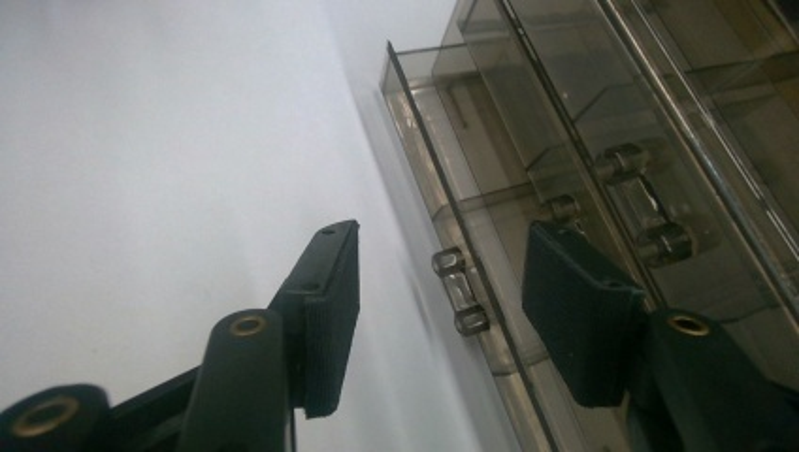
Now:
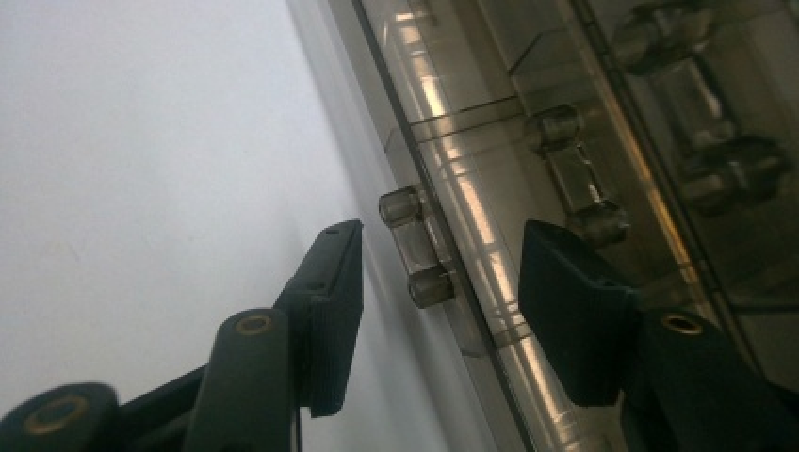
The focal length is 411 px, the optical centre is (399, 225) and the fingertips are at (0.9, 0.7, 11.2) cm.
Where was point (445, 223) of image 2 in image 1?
[483, 271]
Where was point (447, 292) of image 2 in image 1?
[484, 325]
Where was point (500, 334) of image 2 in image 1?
[529, 355]
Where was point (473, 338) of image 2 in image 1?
[505, 359]
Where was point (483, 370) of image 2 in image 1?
[512, 385]
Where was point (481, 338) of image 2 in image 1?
[512, 358]
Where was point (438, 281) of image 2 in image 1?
[477, 317]
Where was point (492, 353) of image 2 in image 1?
[522, 370]
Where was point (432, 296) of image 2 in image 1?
[472, 328]
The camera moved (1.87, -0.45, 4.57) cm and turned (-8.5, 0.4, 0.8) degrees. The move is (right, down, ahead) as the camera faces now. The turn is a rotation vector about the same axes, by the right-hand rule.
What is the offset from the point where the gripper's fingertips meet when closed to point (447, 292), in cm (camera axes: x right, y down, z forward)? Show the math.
Match in image 1: (484, 325)
Lens distortion: small
Corrected for the turn = (484, 325) rotated by (8.5, -0.4, -0.8) degrees = (480, 261)
Shift in x = 480 - 447 = 33 px
Pixels from centre = 480 - 399 = 81 px
Depth = (focal length × move right - pixels from centre × move ahead) / shift = (411 × 1.87 - 81 × 4.57) / 33 = (768.57 - 370.17) / 33 = 398.4 / 33 = 12.1 cm
Right of the camera = (x - centre x) × depth / focal length = (447 - 399) × 12.1 / 411 = 1.4 cm
Down from the camera = (y - centre y) × depth / focal length = (292 - 225) × 12.1 / 411 = 2.0 cm
From the fingertips = (right, down, depth) - fingertips = (1.4, 2.0, 12.1) - (0.9, 0.7, 11.2) = (0.5, 1.3, 0.9) cm
Is that point where the fingertips would close? maybe
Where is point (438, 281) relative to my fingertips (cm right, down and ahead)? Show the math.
Match in image 1: (477, 317)
Lens distortion: small
Corrected for the turn = (477, 317) rotated by (8.5, -0.4, -0.8) degrees = (473, 253)
Shift in x = 473 - 438 = 35 px
Pixels from centre = 473 - 399 = 74 px
Depth = (focal length × move right - pixels from centre × move ahead) / shift = (411 × 1.87 - 74 × 4.57) / 35 = (768.57 - 338.18) / 35 = 430.39 / 35 = 12.3 cm
Right of the camera = (x - centre x) × depth / focal length = (438 - 399) × 12.3 / 411 = 1.2 cm
Down from the camera = (y - centre y) × depth / focal length = (281 - 225) × 12.3 / 411 = 1.7 cm
From the fingertips = (right, down, depth) - fingertips = (1.2, 1.7, 12.3) - (0.9, 0.7, 11.2) = (0.3, 1.0, 1.1) cm
Is that point where the fingertips would close? maybe
